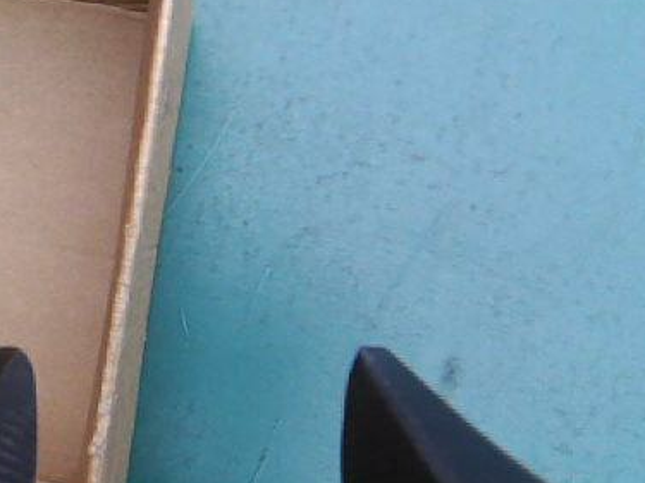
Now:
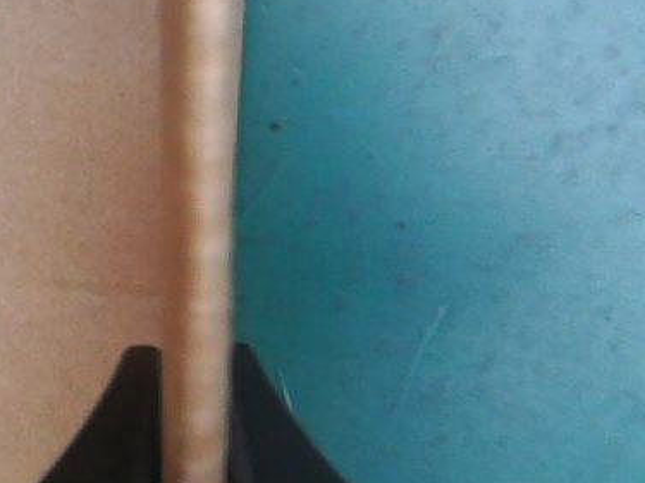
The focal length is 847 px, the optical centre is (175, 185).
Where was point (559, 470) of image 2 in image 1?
[331, 361]
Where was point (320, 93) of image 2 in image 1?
[206, 152]
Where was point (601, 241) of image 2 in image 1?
[346, 232]
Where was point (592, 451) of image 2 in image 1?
[347, 349]
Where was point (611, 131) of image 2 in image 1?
[348, 176]
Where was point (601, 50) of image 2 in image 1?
[341, 136]
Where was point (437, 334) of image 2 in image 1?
[266, 284]
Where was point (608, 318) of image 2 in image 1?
[351, 273]
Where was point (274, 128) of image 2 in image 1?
[181, 170]
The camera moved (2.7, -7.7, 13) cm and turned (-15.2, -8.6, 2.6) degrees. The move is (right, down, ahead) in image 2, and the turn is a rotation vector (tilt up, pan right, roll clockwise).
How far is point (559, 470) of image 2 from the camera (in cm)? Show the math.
Same point in image 1: (331, 361)
Lens distortion: small
Corrected for the turn = (331, 361) rotated by (15.2, 8.6, -2.6) degrees = (467, 126)
Shift in y = 126 - 470 = -344 px
Pixels from centre = 126 - 185 = -59 px
Depth = (focal length · move down - pixels from centre · move ahead) / shift = (847 · (-7.7) - (-59) · 13) / (-344) = (-6521.9 - (-767)) / (-344) = -5754.9 / (-344) = 16.7 cm
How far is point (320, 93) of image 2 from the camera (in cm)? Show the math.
Same point in image 1: (206, 152)
Lens distortion: small
Corrected for the turn = (206, 152) rotated by (15.2, 8.6, -2.6) degrees = (333, -88)
Shift in y = -88 - 93 = -181 px
Pixels from centre = -88 - 185 = -273 px
Depth = (focal length · move down - pixels from centre · move ahead) / shift = (847 · (-7.7) - (-273) · 13) / (-181) = (-6521.9 - (-3549)) / (-181) = -2972.9 / (-181) = 16.4 cm
